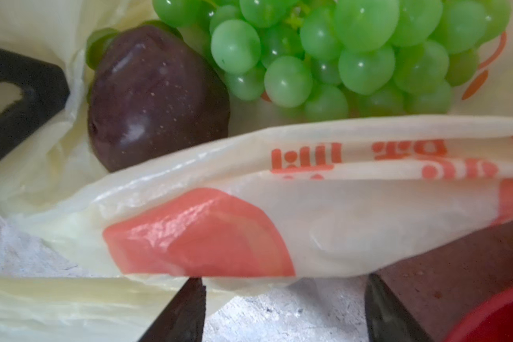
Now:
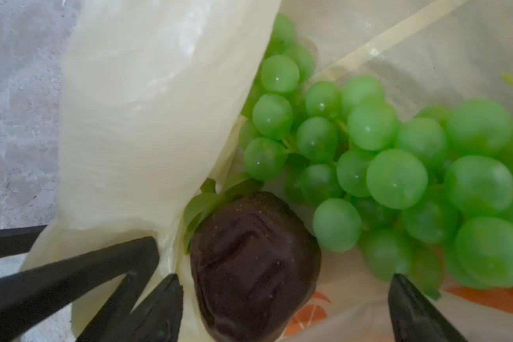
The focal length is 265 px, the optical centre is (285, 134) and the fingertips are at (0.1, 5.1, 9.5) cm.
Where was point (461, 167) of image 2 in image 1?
out of view
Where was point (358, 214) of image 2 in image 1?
[259, 40]
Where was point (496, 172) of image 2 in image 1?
out of view
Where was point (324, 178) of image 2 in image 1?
[230, 13]
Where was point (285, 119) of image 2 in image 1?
out of view
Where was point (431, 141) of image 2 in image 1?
out of view
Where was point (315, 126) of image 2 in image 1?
out of view
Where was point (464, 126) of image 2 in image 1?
out of view
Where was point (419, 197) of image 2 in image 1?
out of view
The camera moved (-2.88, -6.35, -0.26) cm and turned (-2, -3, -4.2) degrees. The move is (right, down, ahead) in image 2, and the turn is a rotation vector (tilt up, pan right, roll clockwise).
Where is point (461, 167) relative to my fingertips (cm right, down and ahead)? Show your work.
In image 1: out of view, so can't triangulate
Depth: about 8.5 cm
Right of the camera = (x - centre x) * depth / focal length = (461 - 285) * 8.5 / 265 = 5.6 cm
Down from the camera = (y - centre y) * depth / focal length = (167 - 134) * 8.5 / 265 = 1.1 cm
Offset = (right, down, depth) - fingertips = (5.6, 1.1, 8.5) - (0.1, 5.1, 9.5) = (5.5, -4.0, -1.0) cm
Between the fingers? no
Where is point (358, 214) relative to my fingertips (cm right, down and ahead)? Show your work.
In image 1: (259, 40)
Lens distortion: small
Without the rotation = (259, 40) rotated by (2, 3, 4.2) degrees = (280, 29)
Shift in y = 29 - 214 = -185 px
Pixels from centre = 29 - 134 = -105 px
Depth = (focal length * move down - pixels from centre * move ahead) / shift = (265 * (-6.35) - (-105) * (-0.26)) / (-185) = (-1682.75 - 27.3) / (-185) = -1710.05 / (-185) = 9.2 cm
Right of the camera: about 2.6 cm
Down from the camera: about 2.6 cm
Offset = (right, down, depth) - fingertips = (2.6, 2.6, 9.2) - (0.1, 5.1, 9.5) = (2.5, -2.5, -0.3) cm
Between the fingers? no
